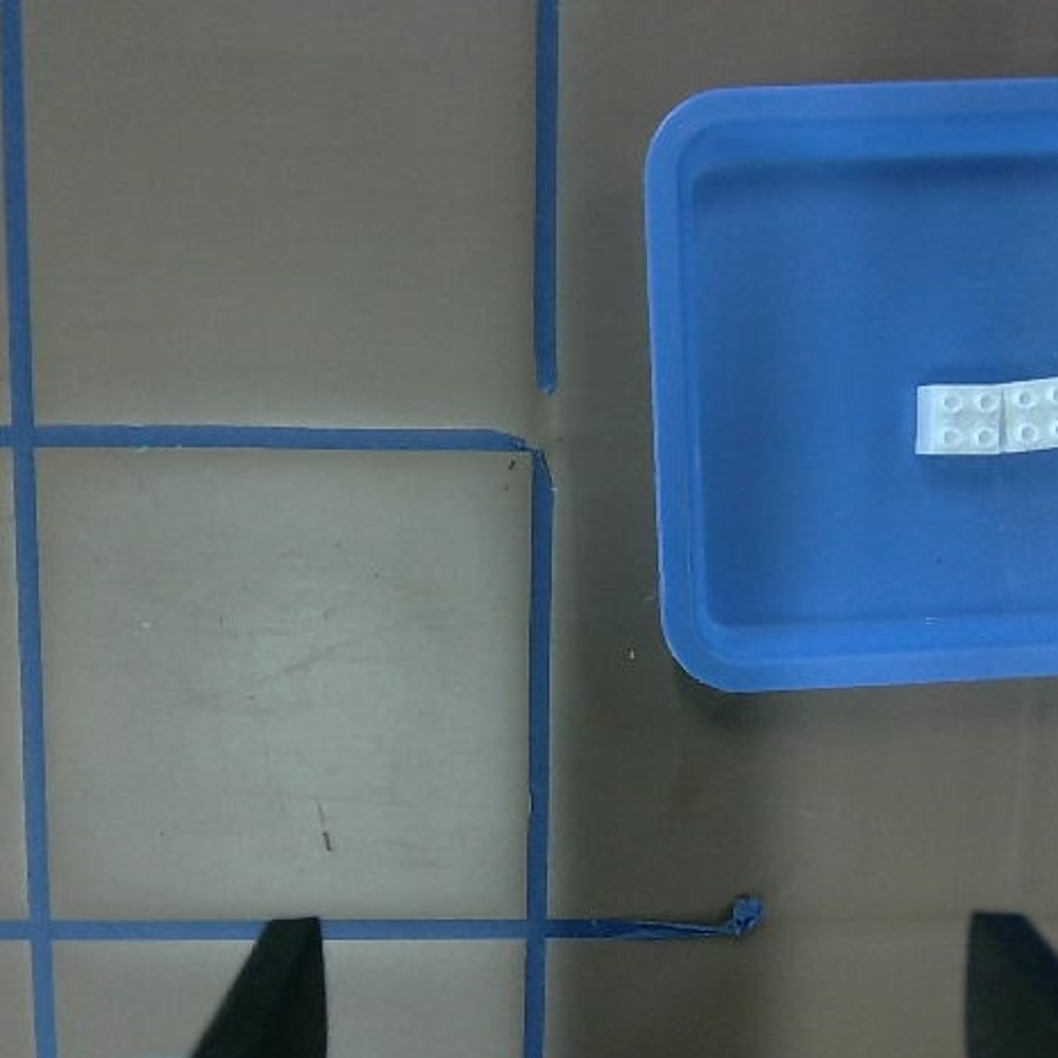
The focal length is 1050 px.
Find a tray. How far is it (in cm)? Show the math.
Pixel: (863, 244)
Edge pixels: (965, 81), (985, 678)
Apparent size = √((985 − 965)² + (678 − 81)²) = 597 px
Real size ≈ 26.6 cm
Depth = focal length × real size / apparent size = 1050 × 26.6 / 597 = 46.8 cm
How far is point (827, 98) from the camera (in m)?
0.457
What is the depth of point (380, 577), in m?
0.504
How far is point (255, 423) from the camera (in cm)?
49.5
